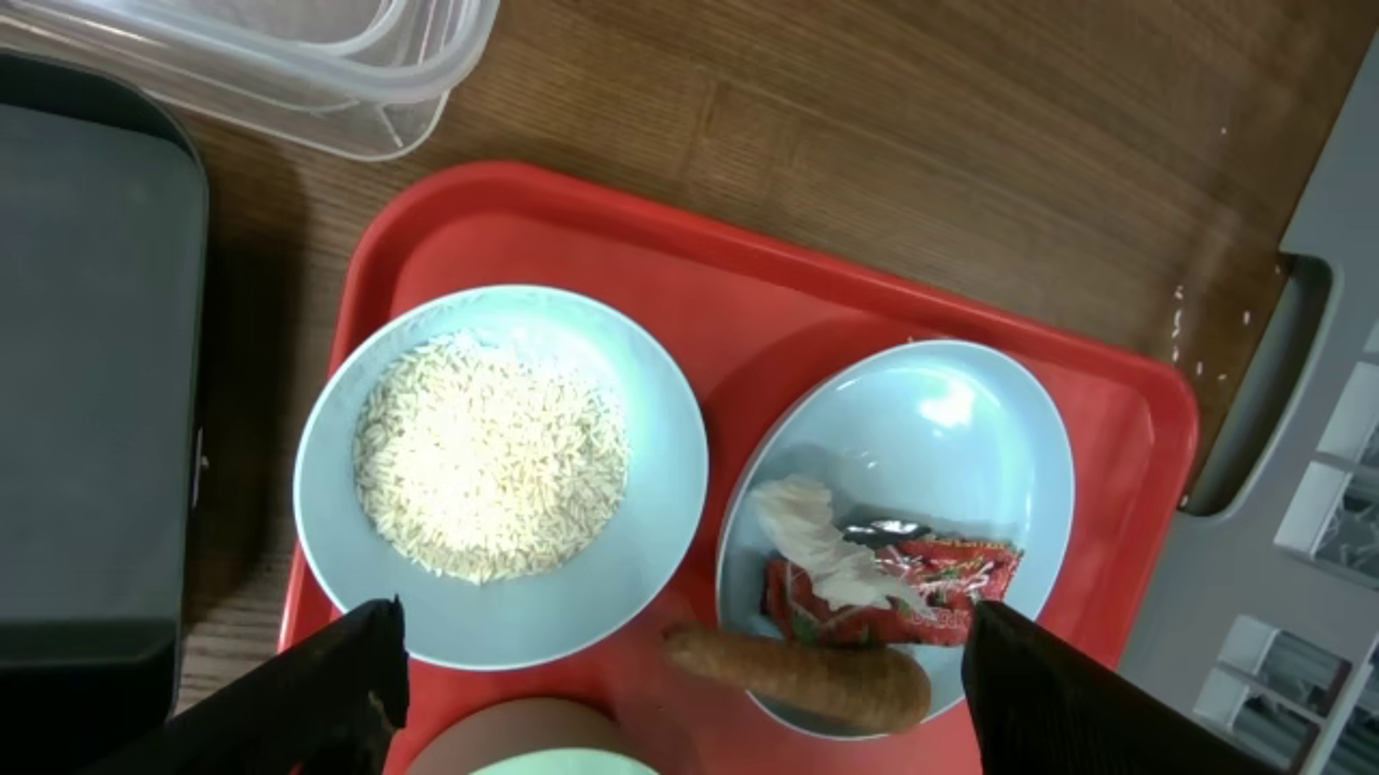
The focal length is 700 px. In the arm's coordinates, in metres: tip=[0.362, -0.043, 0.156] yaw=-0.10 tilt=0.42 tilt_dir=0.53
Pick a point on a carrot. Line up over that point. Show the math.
Carrot: pixel (854, 685)
Going straight down, the gripper lands at: (530, 397)
Offset right in the image ≈ 0.121 m
Offset up in the image ≈ -0.122 m
Image right, in the arm's axes = (cos(yaw), sin(yaw)) = (cos(-0.10), sin(-0.10)) = (0.995, -0.100)
Image up, in the arm's axes = (-sin(yaw), cos(yaw)) = (0.100, 0.995)
Move = offset right * image right + offset up * image up = 0.121 * (0.995, -0.100) + (-0.122) * (0.100, 0.995) = (0.108, -0.133) m
Target = tip + move = (0.362, -0.043) + (0.108, -0.133) = (0.470, -0.176) m
Distance to move = sqrt(0.108^2 + (-0.133)^2) = 0.171 m
Lined up to begin with (within 0.02 m)? 0.171 >= 0.02, so no
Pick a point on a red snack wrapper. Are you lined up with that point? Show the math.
Red snack wrapper: pixel (955, 569)
Going straight down, the gripper lands at: (530, 397)
Offset right in the image ≈ 0.190 m
Offset up in the image ≈ -0.093 m
Image right, in the arm's axes = (cos(yaw), sin(yaw)) = (cos(-0.10), sin(-0.10)) = (0.995, -0.100)
Image up, in the arm's axes = (-sin(yaw), cos(yaw)) = (0.100, 0.995)
Move = offset right * image right + offset up * image up = 0.190 * (0.995, -0.100) + (-0.093) * (0.100, 0.995) = (0.180, -0.112) m
Target = tip + move = (0.362, -0.043) + (0.180, -0.112) = (0.542, -0.155) m
Distance to move = sqrt(0.180^2 + (-0.112)^2) = 0.212 m
Lined up (within 0.02 m)? 0.212 >= 0.02, so no
